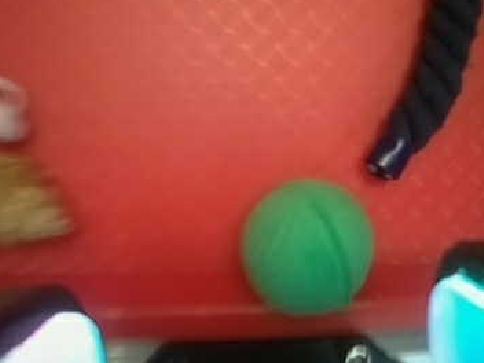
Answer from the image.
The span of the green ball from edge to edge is 1.6 in.
